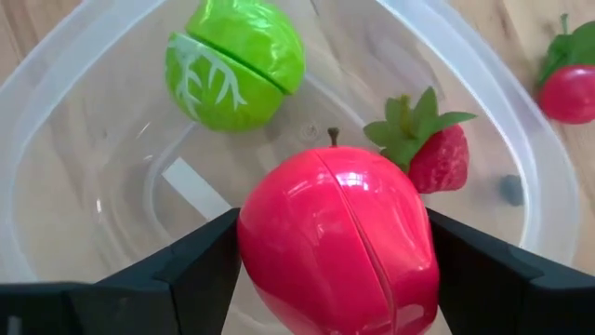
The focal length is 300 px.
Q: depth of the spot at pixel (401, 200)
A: 7.7 cm
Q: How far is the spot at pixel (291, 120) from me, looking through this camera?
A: 14.0 cm
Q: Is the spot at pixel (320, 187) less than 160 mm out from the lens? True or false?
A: True
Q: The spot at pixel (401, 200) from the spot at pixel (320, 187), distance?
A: 2.1 cm
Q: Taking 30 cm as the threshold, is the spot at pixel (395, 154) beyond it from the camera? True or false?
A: False
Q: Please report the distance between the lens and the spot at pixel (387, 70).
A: 14.1 cm
